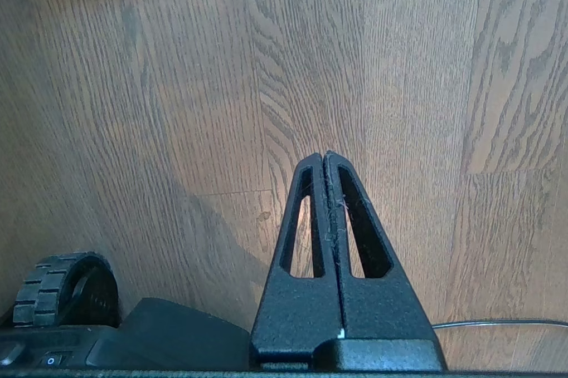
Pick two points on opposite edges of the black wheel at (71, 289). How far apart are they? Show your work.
True size ~ 12.1 cm
Edges: (20, 289), (116, 289)
Apparent size = 116 - 20 = 96 px
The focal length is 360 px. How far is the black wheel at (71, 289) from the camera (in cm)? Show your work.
Depth = focal length * true size / apparent size = 360 * 12.1 / 96 = 45.4 cm
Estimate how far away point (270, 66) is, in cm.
42.1
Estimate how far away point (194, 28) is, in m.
0.406
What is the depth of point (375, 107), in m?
0.436
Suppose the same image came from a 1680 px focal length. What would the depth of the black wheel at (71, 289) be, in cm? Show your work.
Depth = focal length * true size / apparent size = 1680 * 12.1 / 96 = 211.8 cm
